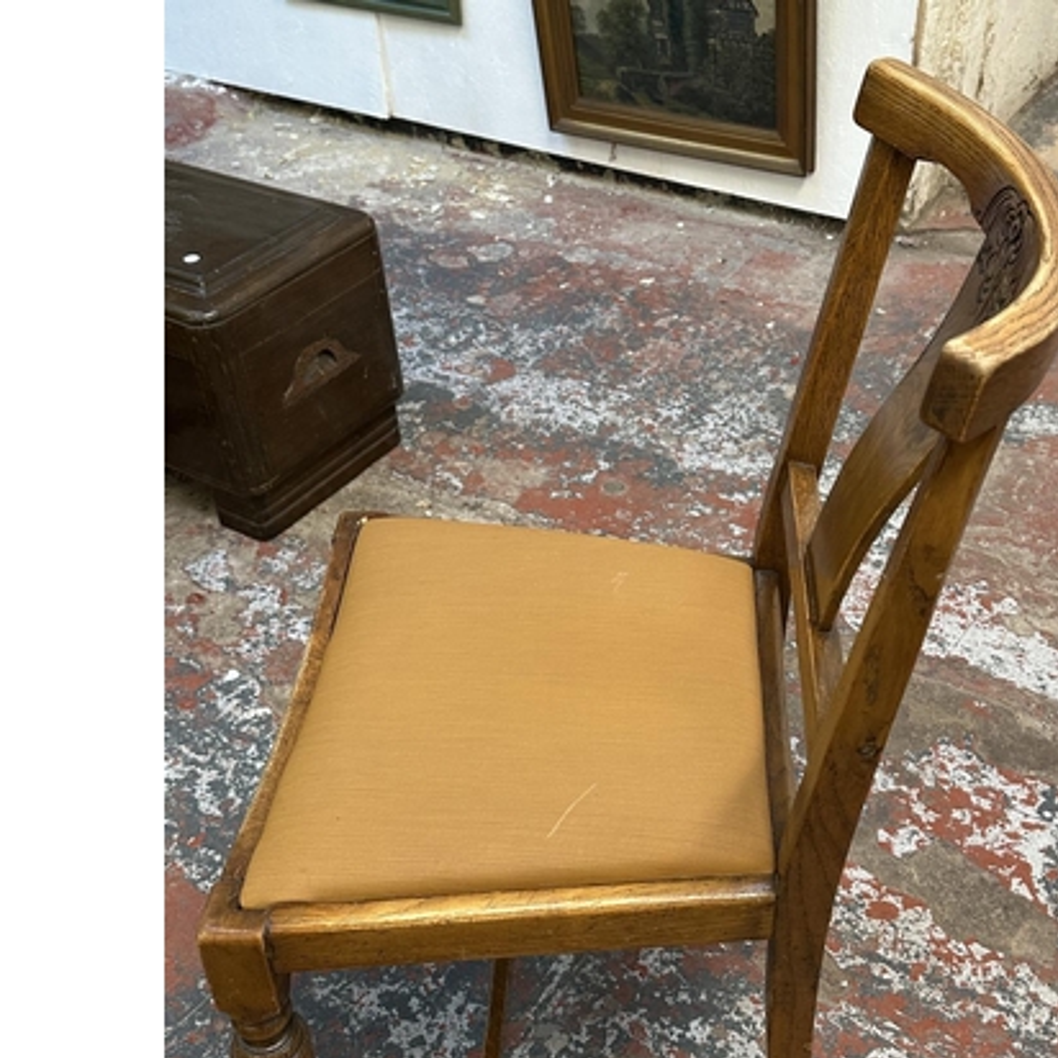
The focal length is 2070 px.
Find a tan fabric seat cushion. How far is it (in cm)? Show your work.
Location: (525, 720)
Endpoints: (283, 771), (756, 674)
Apparent size = sqrt((756 - 283)**2 + (771 - 674)**2) = 483 px
Real size ~ 39.1 cm
Depth = focal length * real size / apparent size = 2070 * 39.1 / 483 = 167.6 cm
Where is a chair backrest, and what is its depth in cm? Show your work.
Location: (902, 445)
Endpoints: (794, 946), (979, 114)
Apparent size = sqrt((979 - 794)**2 + (946 - 114)**2) = 852 px
Real size ~ 61.9 cm
Depth = focal length * real size / apparent size = 2070 * 61.9 / 852 = 150.4 cm
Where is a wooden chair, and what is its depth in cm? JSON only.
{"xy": [633, 710], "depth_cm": 169.2}
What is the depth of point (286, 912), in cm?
157.3
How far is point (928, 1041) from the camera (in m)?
1.99
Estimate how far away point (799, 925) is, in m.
1.60
